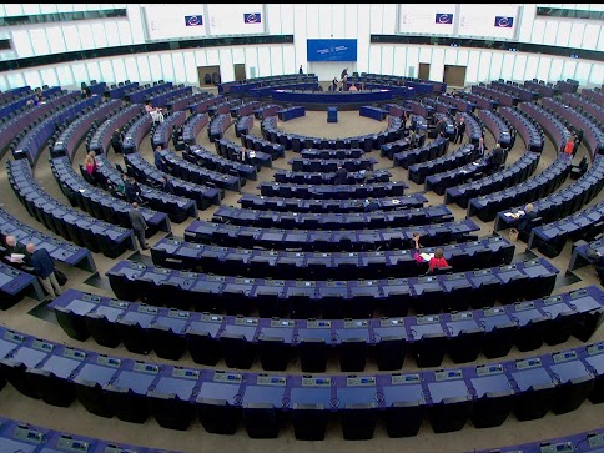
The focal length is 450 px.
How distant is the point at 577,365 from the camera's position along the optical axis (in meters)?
8.42

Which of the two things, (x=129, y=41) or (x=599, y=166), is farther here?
(x=129, y=41)

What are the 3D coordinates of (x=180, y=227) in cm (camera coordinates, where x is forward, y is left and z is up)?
(1699, 448, -5)

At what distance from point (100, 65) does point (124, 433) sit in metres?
34.2

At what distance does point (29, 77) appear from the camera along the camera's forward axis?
33253 mm

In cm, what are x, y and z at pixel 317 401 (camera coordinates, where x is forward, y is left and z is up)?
(811, -29, -318)

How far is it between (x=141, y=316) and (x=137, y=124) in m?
18.1

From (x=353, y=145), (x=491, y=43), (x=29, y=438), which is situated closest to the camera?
(x=29, y=438)

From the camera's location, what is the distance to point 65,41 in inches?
1342

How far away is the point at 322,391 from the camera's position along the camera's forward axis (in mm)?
8333

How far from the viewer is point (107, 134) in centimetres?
2464

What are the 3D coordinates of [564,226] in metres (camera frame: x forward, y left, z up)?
(13.74, -8.43, 0.00)

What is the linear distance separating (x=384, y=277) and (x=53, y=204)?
1196 centimetres

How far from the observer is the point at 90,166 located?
19.4 metres

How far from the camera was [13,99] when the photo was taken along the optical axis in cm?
2970

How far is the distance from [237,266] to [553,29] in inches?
1350

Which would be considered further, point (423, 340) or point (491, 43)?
point (491, 43)

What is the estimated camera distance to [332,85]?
1470 inches

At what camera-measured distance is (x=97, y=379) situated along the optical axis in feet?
29.0

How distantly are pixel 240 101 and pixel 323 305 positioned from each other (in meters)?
26.0

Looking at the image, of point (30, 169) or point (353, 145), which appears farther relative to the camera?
point (353, 145)

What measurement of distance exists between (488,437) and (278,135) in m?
20.3

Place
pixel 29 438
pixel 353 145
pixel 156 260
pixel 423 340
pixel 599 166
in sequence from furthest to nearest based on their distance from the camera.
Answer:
1. pixel 353 145
2. pixel 599 166
3. pixel 156 260
4. pixel 423 340
5. pixel 29 438
